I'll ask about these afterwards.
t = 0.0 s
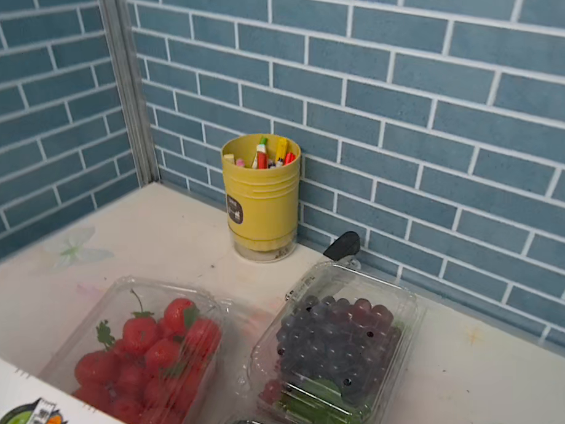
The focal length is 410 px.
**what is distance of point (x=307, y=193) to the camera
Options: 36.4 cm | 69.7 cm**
69.7 cm

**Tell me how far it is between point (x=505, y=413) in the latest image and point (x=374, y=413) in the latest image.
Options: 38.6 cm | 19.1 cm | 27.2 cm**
19.1 cm

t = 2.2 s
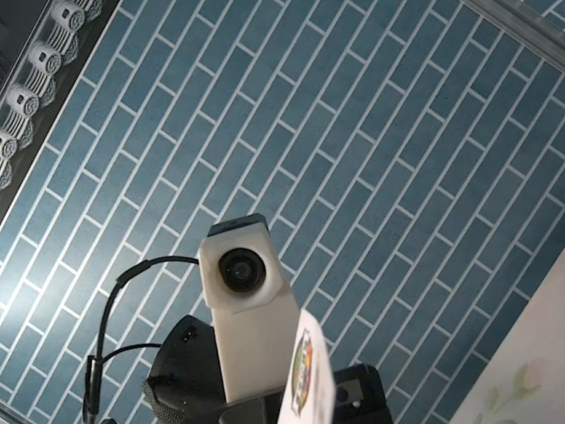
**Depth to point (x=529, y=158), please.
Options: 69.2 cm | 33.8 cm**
69.2 cm

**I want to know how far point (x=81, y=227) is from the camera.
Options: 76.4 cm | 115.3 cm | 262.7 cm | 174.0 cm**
76.4 cm

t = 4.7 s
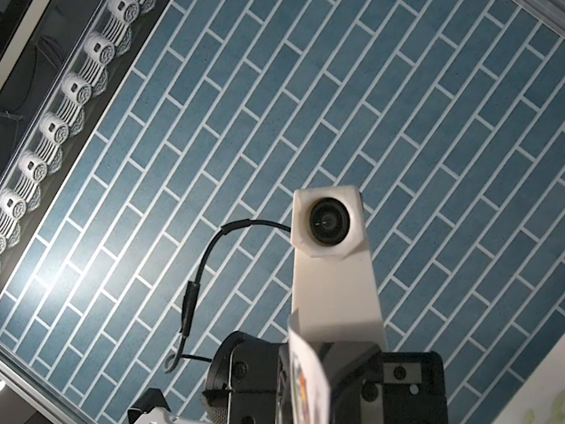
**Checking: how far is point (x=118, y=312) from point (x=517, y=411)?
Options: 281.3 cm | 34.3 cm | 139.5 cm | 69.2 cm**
69.2 cm

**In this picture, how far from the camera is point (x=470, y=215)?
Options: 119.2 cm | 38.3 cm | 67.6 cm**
67.6 cm

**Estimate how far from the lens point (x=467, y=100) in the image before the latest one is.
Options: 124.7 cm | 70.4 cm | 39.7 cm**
70.4 cm

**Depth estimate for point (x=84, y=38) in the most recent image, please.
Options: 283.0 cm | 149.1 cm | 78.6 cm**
78.6 cm

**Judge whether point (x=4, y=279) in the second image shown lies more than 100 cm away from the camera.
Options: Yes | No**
No

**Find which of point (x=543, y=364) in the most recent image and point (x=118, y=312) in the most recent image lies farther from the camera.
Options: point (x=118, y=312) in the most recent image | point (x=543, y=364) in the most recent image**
point (x=118, y=312) in the most recent image

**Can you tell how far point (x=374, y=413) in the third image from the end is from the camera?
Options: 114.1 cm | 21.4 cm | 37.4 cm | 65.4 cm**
37.4 cm

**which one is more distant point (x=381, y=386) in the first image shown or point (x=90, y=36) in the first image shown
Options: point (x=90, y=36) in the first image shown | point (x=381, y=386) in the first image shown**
point (x=90, y=36) in the first image shown

